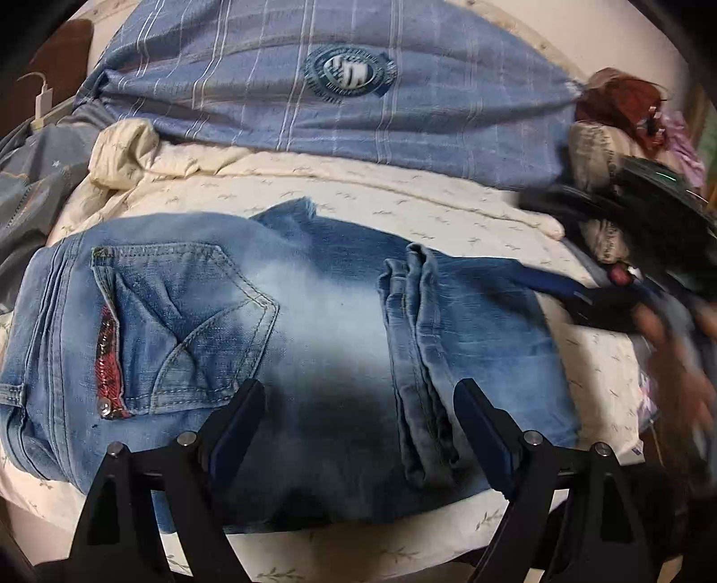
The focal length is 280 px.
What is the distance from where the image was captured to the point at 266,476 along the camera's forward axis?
10.4 centimetres

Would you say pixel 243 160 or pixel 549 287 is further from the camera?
pixel 243 160

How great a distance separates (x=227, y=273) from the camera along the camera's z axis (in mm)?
155

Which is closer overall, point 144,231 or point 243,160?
point 144,231

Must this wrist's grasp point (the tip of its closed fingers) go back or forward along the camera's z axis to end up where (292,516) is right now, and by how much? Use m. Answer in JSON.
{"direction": "back", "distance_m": 0.035}

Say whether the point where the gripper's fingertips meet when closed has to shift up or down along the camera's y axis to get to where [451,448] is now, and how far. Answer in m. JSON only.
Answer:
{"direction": "down", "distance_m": 0.040}

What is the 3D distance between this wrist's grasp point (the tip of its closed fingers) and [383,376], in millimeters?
34

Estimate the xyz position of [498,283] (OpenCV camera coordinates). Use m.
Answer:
(0.123, -0.022, 0.217)

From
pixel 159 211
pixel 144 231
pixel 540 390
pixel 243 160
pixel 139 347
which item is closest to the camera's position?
pixel 139 347

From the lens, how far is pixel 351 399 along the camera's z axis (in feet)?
0.479

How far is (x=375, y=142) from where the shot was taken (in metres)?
0.377

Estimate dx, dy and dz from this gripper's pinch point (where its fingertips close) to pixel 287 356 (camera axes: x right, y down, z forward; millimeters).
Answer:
(-38, -8, 17)

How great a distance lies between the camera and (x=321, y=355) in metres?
0.158

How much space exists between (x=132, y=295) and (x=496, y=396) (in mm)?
232

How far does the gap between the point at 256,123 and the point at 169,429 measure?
42.0cm

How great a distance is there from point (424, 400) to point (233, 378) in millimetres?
105

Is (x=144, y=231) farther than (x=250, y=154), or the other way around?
(x=250, y=154)

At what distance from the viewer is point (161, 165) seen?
0.266 m

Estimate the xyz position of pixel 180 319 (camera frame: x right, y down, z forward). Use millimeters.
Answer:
(-94, 6, 125)

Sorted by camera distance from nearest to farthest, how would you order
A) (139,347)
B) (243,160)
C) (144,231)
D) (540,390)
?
(139,347) → (144,231) → (540,390) → (243,160)

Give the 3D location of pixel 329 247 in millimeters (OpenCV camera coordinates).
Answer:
(-21, -47, 208)

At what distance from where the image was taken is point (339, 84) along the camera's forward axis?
0.324m

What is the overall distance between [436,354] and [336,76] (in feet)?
1.384

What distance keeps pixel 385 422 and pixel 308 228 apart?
0.151 metres

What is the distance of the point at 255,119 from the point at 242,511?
460 mm

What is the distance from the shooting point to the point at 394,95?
0.353 m

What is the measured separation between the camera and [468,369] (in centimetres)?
17.0
